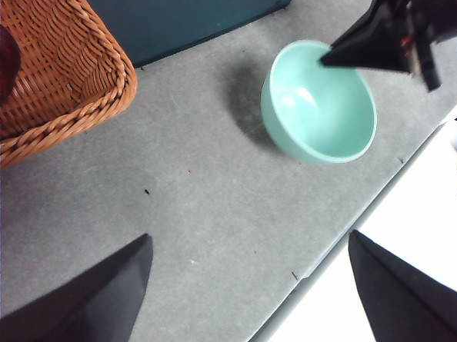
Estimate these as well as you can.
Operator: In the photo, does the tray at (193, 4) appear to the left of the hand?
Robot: Yes.
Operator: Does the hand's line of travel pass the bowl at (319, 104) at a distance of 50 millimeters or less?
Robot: No.
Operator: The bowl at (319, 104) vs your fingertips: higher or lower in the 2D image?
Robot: Higher.
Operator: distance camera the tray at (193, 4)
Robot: Approximately 389 millimeters.
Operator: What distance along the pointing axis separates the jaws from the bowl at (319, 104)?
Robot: Approximately 280 millimeters.
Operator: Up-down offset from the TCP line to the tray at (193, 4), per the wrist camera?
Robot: Up: 94 millimeters.
